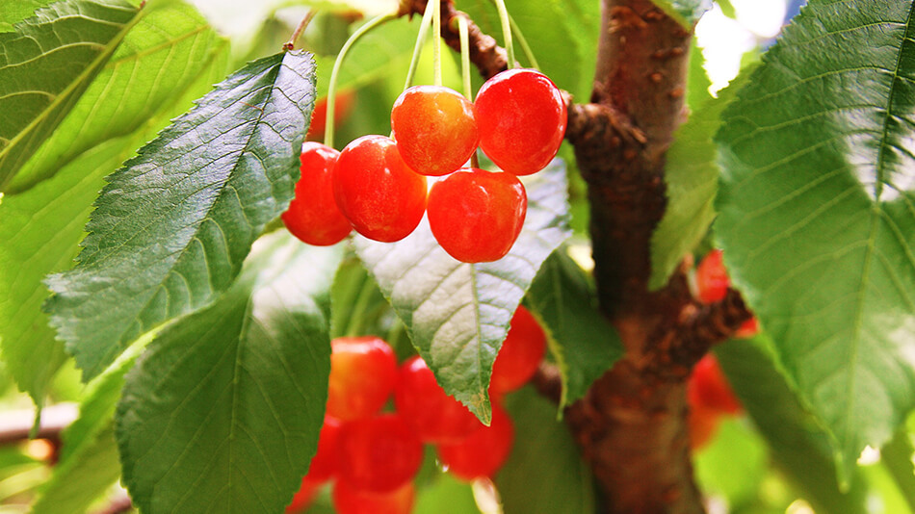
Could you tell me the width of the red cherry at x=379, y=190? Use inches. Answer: 0.8 inches
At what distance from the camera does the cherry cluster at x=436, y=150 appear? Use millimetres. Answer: 178 millimetres
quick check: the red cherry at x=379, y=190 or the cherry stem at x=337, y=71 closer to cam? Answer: the red cherry
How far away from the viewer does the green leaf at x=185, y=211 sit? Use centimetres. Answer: 17.6 centimetres
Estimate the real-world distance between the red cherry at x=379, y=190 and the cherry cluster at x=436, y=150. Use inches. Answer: 0.6 inches
